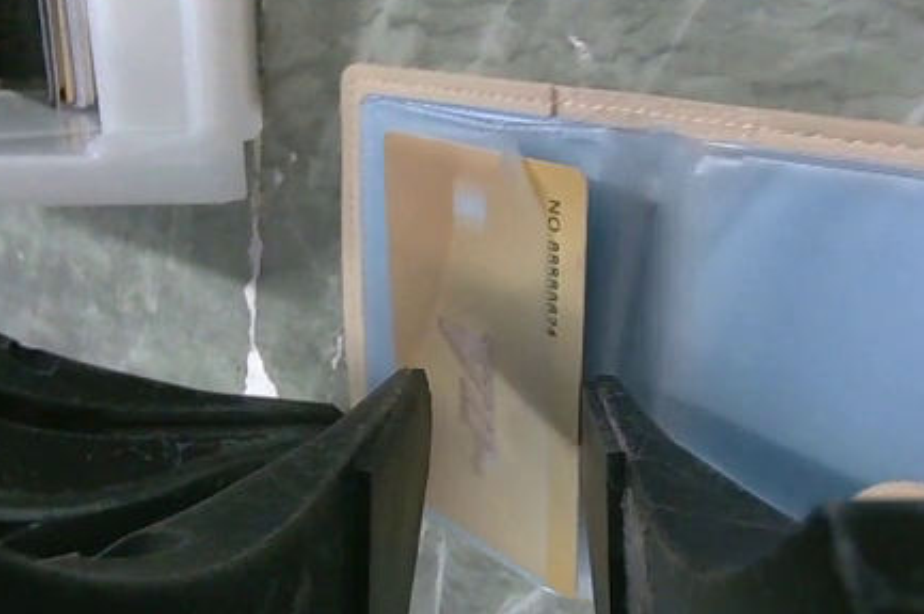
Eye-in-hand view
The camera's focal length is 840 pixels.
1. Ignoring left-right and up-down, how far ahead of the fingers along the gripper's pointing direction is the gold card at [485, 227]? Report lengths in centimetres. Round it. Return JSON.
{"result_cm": 3}
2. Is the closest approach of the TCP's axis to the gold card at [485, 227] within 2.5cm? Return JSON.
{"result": true}
